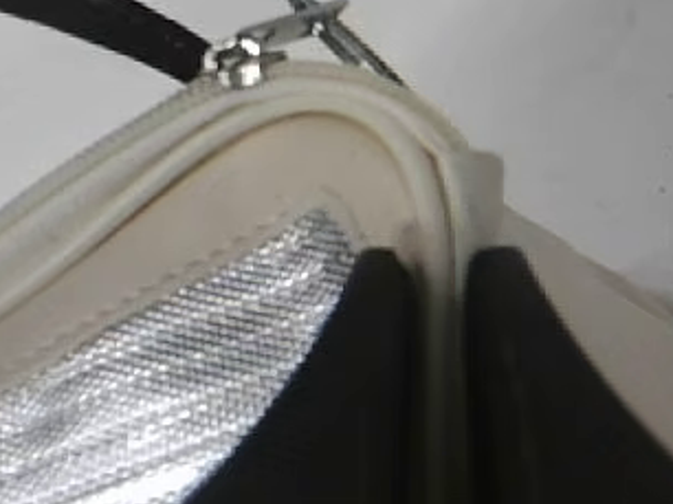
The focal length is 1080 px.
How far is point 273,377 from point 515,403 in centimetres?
4.4

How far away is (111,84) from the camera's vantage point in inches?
13.78

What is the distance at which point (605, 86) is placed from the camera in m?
0.26

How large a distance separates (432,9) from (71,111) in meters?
0.13

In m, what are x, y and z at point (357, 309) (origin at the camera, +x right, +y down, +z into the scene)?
(0.002, 0.005, 0.105)

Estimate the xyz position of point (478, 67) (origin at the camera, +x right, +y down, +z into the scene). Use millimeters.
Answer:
(37, -48, 278)

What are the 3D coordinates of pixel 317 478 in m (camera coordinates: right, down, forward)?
(-0.001, 0.016, 0.080)

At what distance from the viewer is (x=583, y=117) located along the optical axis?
259 mm

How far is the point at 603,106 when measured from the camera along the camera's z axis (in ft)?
0.84

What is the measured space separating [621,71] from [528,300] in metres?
0.17

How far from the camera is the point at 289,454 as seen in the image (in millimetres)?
84

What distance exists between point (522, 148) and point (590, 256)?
3.4 centimetres

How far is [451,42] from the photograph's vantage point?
0.933ft

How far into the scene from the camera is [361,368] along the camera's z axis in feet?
0.31

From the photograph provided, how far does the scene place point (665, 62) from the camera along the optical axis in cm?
25.0

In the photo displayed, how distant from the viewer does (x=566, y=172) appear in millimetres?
258
